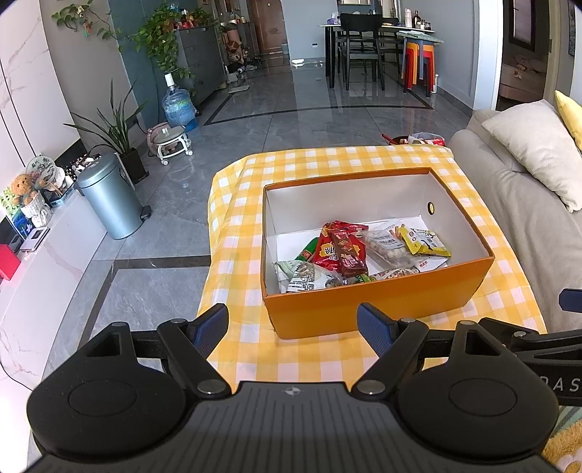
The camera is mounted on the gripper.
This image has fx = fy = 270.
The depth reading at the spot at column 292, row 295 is 28.0 centimetres.
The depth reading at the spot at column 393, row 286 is 28.4 centimetres.
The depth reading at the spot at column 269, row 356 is 34.7 centimetres.
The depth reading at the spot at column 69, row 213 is 101.2 centimetres.
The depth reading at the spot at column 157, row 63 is 188.3 centimetres.
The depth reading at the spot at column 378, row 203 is 46.8 centimetres.
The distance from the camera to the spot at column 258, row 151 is 165.2 centimetres.
